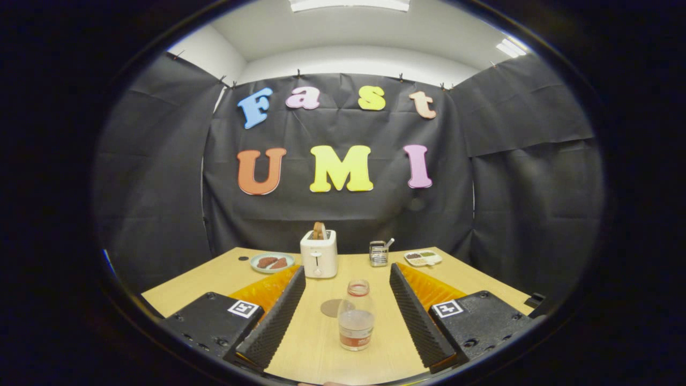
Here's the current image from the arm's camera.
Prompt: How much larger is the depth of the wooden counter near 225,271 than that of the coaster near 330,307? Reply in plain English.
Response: The difference in camera distance, the wooden counter near 225,271 minus the coaster near 330,307, is 14 cm.

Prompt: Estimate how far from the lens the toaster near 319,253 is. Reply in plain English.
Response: The z-distance from the camera to the toaster near 319,253 is 53 cm.

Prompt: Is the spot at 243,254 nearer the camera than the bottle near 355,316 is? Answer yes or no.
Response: no

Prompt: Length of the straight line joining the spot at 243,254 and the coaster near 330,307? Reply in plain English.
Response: The segment joining the spot at 243,254 and the coaster near 330,307 has a length of 58 cm.

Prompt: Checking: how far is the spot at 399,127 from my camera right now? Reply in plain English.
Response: The depth of the spot at 399,127 is 96 cm.

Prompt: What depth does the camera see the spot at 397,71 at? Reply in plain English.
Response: The depth of the spot at 397,71 is 103 cm.

